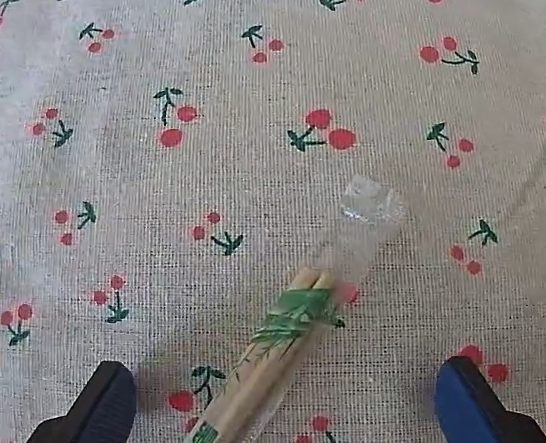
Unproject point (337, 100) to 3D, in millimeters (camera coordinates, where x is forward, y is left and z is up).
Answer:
(137, -17, 33)

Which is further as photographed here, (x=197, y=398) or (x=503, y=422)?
(x=197, y=398)

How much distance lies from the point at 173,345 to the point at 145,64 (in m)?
0.081

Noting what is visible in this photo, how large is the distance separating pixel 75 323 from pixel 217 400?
43mm

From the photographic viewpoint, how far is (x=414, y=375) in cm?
11.6

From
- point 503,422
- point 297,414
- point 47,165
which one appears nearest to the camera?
point 503,422

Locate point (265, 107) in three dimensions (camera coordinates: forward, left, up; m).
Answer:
(0.138, 0.002, 0.031)

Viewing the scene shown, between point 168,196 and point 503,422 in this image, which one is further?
point 168,196

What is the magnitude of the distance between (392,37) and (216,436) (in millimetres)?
120

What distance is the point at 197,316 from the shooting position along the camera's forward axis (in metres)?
0.124

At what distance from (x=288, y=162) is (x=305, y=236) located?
0.067ft

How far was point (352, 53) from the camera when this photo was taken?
0.141 meters

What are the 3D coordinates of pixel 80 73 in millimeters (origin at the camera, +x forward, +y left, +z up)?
(146, 59, 45)

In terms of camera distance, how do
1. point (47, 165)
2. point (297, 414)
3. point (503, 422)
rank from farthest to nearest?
point (47, 165)
point (297, 414)
point (503, 422)

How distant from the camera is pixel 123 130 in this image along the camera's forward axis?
14.0cm

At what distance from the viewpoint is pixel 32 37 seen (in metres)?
0.151

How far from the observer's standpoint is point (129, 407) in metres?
0.110

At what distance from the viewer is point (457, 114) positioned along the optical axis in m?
0.134

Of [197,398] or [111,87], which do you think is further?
[111,87]

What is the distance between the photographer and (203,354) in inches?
4.79

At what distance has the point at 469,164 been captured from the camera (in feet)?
0.426

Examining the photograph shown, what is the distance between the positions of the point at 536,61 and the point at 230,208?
102 millimetres

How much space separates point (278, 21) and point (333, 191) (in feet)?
0.184
